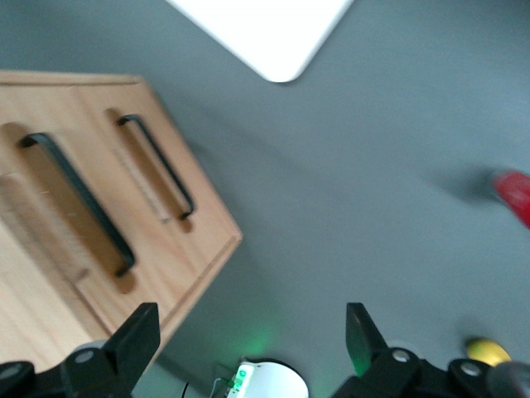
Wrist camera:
To grasp the handle at <129, 118>, the jaws have to slide left.
Measured from the camera, the handle at <129, 118> is 45.4 cm away.
In the wrist camera frame, the gripper points at the handle at <129, 118> by going up.
